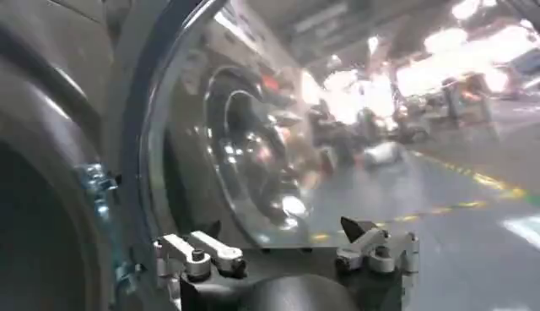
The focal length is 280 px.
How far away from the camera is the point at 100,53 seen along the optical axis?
1.403ft
